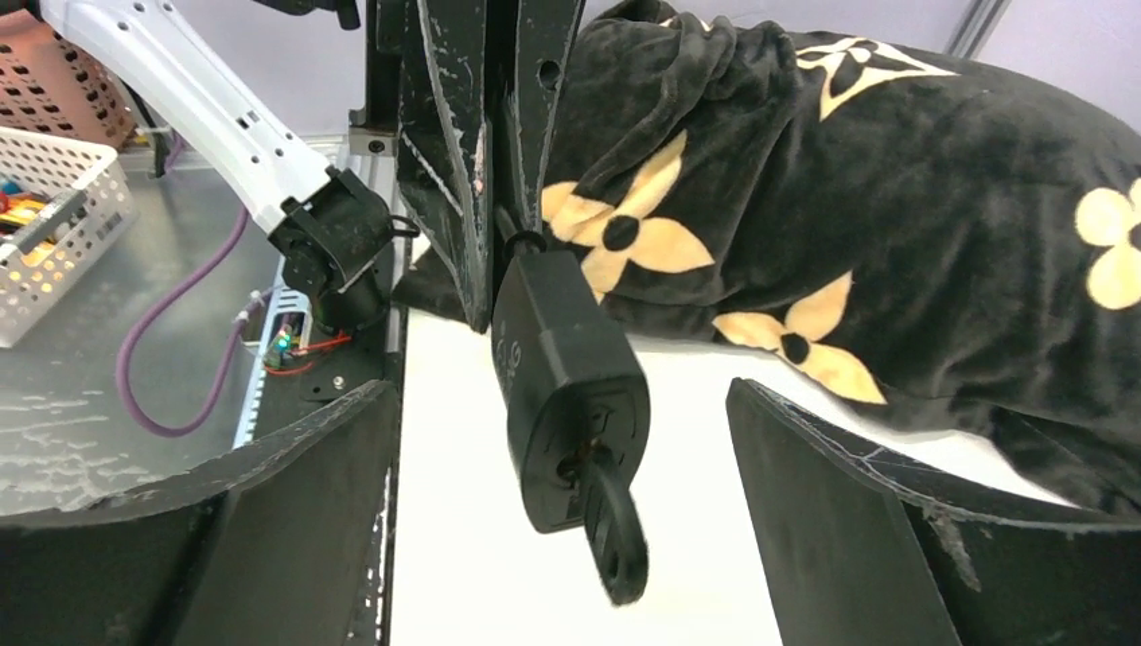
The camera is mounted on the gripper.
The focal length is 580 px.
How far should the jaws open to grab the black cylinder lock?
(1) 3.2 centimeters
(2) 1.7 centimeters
(1)
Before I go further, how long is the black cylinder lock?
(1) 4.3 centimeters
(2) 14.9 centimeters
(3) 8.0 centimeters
(3)
